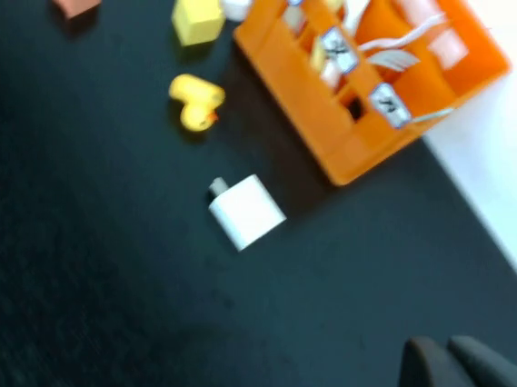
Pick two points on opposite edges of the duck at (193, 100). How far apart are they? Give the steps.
Actual size ≈ 4.6 cm
Opposite edges: (184, 125), (202, 79)
Size in pixels = √((202 - 184)² + (125 - 79)²) = 49 px
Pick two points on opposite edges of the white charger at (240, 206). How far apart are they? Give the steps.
Actual size ≈ 5.3 cm
Opposite edges: (218, 222), (265, 189)
Size in pixels = √((265 - 218)² + (222 - 189)²) = 57 px
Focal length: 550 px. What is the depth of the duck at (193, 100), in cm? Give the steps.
Distance = focal length · actual size / size in pixels = 550 · 4.6 / 49 = 51.6 cm
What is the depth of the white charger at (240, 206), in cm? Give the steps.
Distance = focal length · actual size / size in pixels = 550 · 5.3 / 57 = 51.1 cm
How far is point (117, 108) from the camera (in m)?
0.517
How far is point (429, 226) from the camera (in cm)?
58.6
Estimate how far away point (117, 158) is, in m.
0.504
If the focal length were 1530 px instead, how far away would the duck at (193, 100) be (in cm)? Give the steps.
Distance = focal length · actual size / size in pixels = 1530 · 4.6 / 49 = 143.6 cm
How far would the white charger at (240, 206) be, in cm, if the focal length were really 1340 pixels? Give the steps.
Distance = focal length · actual size / size in pixels = 1340 · 5.3 / 57 = 124.6 cm
